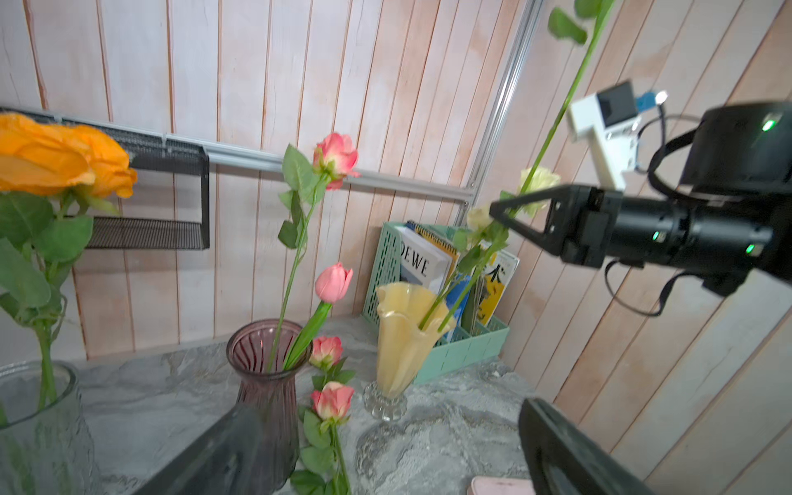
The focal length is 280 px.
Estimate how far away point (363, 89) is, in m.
0.61
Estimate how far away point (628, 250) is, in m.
0.23
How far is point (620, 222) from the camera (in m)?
0.23
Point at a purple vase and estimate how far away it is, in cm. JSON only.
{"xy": [268, 392], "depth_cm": 32.0}
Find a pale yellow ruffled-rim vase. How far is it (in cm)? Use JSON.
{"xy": [405, 344], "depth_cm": 45.0}
